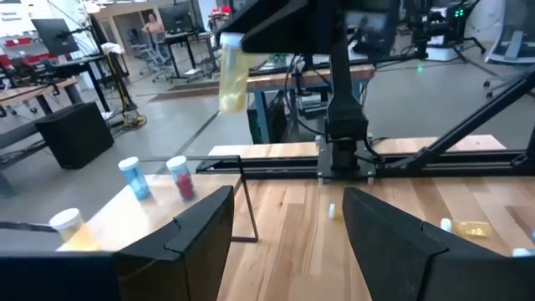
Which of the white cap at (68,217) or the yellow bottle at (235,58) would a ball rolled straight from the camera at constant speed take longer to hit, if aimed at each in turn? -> The white cap.
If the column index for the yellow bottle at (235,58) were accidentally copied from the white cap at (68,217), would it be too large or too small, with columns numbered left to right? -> Too small.
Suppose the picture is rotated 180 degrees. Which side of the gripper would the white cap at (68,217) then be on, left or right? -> Right.
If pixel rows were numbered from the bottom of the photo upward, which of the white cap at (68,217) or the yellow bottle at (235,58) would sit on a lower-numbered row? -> The white cap.
